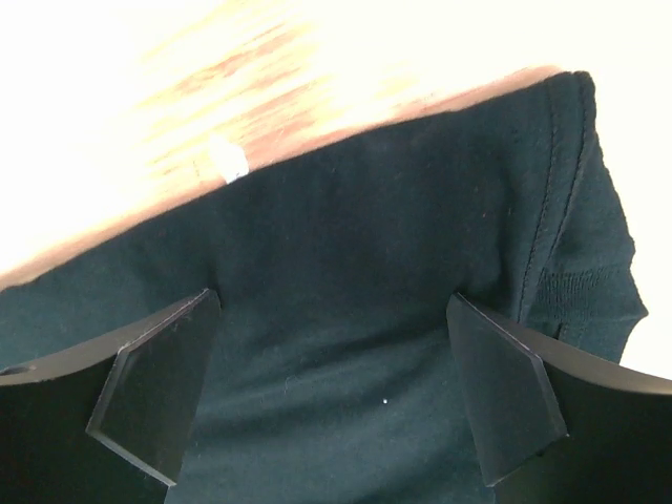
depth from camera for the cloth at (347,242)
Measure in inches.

From the viewpoint of this photo, the cloth at (347,242) is 5.4 inches away.

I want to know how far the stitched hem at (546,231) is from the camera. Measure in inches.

By my estimate, the stitched hem at (546,231) is 5.1 inches from the camera.

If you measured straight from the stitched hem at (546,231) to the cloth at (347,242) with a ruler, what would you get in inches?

The actual distance between the stitched hem at (546,231) and the cloth at (347,242) is close to 2.5 inches.

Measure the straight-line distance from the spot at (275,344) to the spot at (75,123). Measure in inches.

The segment joining the spot at (275,344) and the spot at (75,123) has a length of 4.0 inches.

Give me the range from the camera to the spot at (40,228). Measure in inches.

The z-distance from the camera to the spot at (40,228) is 5.8 inches.

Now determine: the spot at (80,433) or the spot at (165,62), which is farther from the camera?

Comparing how far the spot at (80,433) and the spot at (165,62) are from the camera, the farther is the spot at (165,62).

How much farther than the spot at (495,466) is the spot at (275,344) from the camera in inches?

Seen from the camera, the spot at (275,344) lies further off than the spot at (495,466) by about 1.9 inches.

